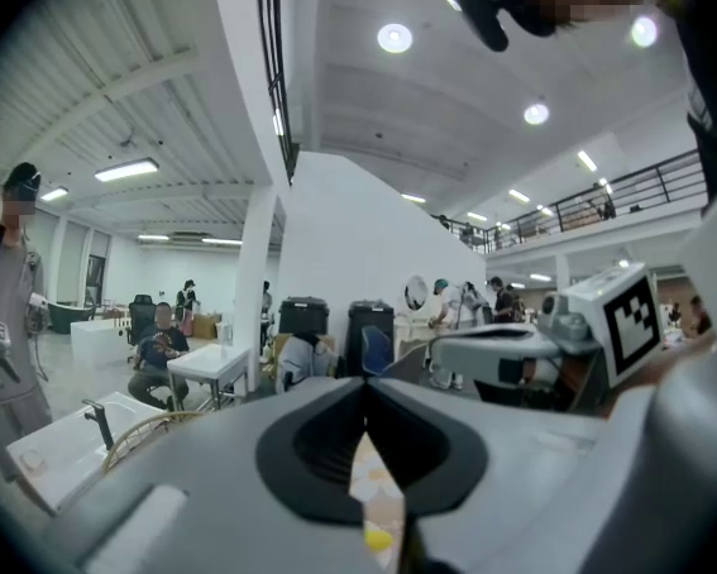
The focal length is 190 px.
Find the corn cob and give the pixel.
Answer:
(378, 540)

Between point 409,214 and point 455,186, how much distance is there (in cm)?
486.9

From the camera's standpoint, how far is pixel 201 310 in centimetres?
423.6

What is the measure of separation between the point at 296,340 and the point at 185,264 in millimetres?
5095

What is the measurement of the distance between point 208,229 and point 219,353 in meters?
3.399

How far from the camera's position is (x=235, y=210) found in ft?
9.715

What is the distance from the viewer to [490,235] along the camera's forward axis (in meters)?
5.467

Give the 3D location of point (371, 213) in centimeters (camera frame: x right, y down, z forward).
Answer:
(21.2, -124.7, 305.3)

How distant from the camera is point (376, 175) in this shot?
20.851ft

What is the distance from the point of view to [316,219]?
2.844 m

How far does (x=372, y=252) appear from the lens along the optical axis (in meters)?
3.010

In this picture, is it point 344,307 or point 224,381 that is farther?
point 344,307

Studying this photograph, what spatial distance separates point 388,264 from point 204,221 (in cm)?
405.6

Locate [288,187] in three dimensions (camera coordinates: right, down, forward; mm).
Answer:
(-1062, -1511, 2594)

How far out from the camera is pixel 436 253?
3324 millimetres

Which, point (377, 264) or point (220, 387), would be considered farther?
point (377, 264)

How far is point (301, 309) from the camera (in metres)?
2.055

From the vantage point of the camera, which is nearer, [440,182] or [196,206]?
[196,206]
